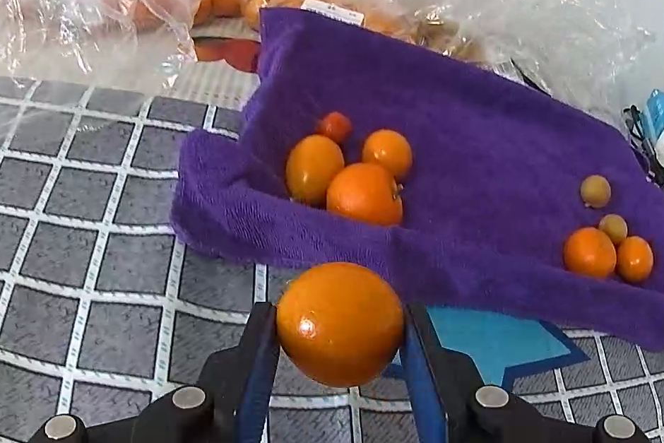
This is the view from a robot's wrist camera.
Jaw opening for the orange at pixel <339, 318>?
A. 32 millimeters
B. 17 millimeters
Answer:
A.
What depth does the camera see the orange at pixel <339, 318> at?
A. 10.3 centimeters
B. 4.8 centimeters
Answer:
A.
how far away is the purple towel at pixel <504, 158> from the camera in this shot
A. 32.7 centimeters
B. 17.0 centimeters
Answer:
A.
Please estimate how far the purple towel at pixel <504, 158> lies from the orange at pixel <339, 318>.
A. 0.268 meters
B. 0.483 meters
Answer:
A.
